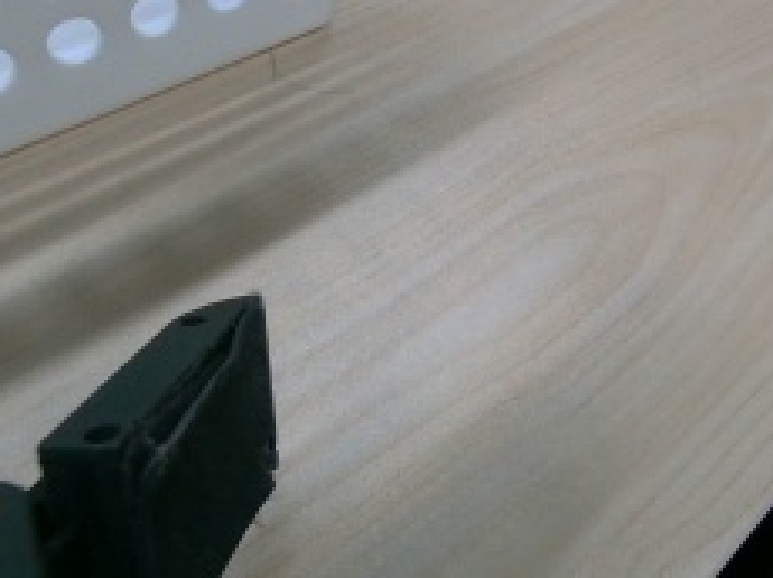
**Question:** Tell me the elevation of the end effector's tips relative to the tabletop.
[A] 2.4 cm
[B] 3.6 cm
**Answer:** A

